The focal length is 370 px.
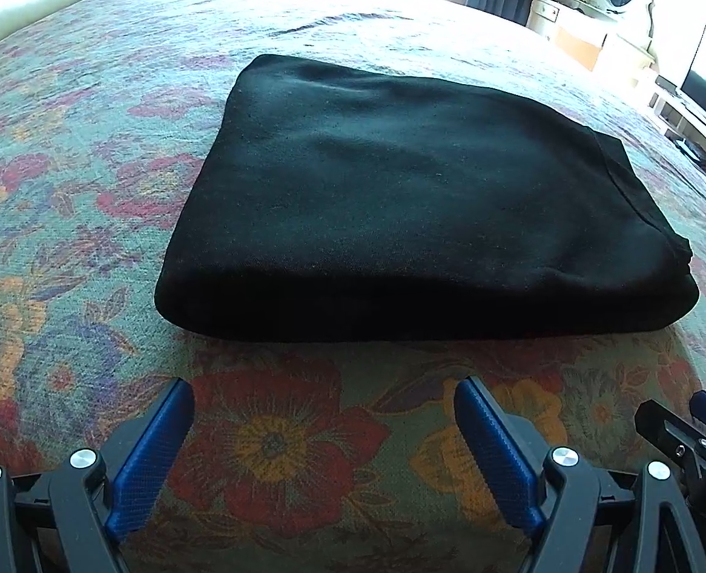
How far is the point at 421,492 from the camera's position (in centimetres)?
11.6

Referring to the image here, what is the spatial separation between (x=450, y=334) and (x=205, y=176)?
11.7 cm

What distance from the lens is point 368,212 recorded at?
131 millimetres

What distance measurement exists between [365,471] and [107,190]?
0.667 ft

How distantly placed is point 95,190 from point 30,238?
5.1cm

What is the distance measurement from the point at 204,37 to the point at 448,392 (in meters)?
0.527

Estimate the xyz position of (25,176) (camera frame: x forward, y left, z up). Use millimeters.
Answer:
(179, 234, 79)

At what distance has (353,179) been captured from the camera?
144mm

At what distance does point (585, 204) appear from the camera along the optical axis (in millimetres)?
173

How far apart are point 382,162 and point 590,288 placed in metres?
0.105

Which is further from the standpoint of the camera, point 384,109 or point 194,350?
point 384,109

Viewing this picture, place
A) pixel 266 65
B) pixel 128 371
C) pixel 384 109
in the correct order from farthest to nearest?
pixel 266 65 → pixel 384 109 → pixel 128 371

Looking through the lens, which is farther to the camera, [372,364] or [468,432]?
[372,364]

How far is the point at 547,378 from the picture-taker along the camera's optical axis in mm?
153

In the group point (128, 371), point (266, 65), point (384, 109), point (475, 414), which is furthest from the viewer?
point (266, 65)

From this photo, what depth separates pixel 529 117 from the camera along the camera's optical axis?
0.714 ft

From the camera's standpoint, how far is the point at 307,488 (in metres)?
0.111

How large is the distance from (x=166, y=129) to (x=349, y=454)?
247 millimetres

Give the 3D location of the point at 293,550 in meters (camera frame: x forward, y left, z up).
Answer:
(0.098, 0.017, -0.086)

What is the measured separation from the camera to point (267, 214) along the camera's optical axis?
0.125 m

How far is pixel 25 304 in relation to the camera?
126mm

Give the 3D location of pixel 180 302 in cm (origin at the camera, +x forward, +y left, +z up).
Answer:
(11.2, 5.6, -0.6)

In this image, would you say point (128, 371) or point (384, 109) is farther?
point (384, 109)
